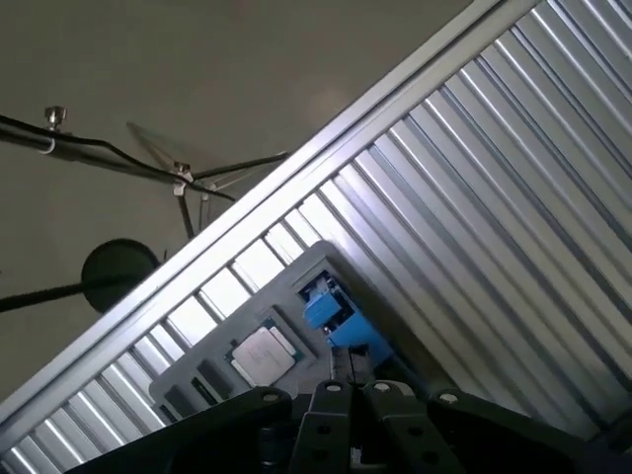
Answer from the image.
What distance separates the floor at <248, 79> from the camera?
115.5 cm
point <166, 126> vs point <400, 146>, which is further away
Point <166, 126>
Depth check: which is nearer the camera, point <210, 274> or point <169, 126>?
Point <210, 274>
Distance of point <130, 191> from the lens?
114.6 cm
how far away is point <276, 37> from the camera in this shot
115.9 cm
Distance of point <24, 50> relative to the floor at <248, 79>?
69.2 cm
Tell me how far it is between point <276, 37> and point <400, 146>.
99.0 cm
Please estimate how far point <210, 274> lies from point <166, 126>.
96.0 cm
